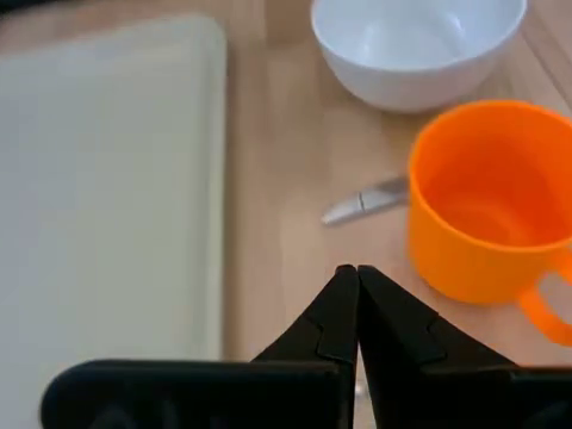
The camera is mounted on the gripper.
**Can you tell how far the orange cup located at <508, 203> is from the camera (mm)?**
236 millimeters

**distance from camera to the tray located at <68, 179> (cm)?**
35.6 centimeters

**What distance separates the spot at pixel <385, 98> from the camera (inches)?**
10.7 inches

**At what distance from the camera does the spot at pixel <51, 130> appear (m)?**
0.399 meters

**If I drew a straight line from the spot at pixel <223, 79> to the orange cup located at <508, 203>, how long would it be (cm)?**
25.7 centimeters

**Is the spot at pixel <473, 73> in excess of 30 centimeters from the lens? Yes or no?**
No

